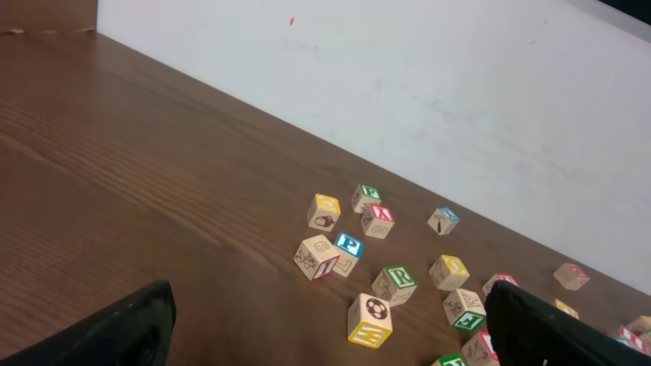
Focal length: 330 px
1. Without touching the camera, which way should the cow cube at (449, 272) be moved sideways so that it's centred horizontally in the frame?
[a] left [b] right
[a] left
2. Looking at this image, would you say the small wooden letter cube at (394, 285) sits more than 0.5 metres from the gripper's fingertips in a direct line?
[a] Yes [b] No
[b] No
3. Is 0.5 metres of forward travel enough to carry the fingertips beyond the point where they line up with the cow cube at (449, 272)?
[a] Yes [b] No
[a] Yes
